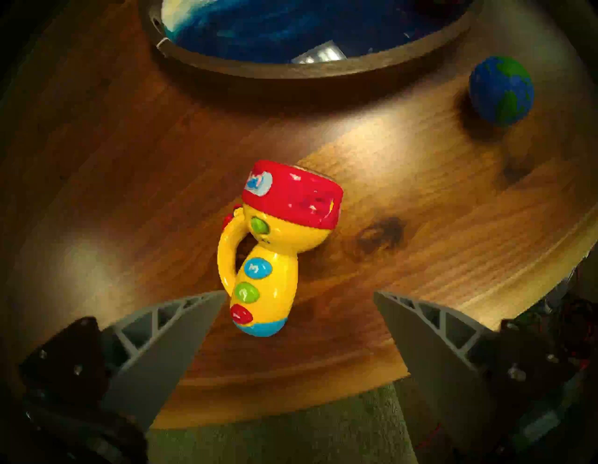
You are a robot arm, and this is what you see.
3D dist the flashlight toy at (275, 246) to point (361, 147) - 13.0 cm
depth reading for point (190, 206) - 23.9 cm
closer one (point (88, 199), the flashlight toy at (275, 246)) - the flashlight toy at (275, 246)
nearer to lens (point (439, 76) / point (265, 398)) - point (439, 76)
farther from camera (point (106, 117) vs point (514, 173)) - point (106, 117)
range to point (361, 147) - 21.4 cm
